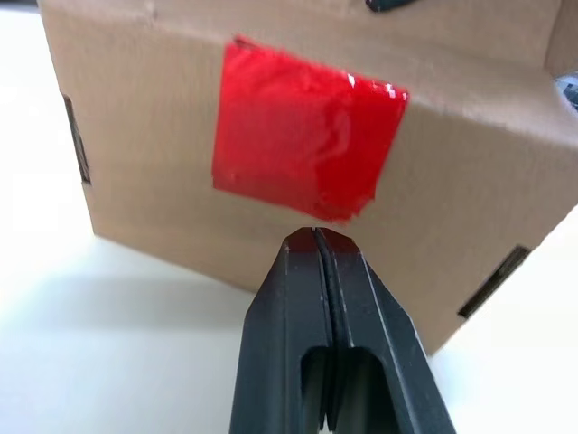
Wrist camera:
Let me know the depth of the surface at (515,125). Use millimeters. 77 mm.
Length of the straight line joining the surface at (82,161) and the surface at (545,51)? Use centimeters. 16 cm.
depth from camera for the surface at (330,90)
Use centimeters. 8 cm.
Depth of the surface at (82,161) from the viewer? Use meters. 0.12 m.
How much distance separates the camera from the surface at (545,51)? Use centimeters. 12 cm.
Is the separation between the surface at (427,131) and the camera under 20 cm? Yes.
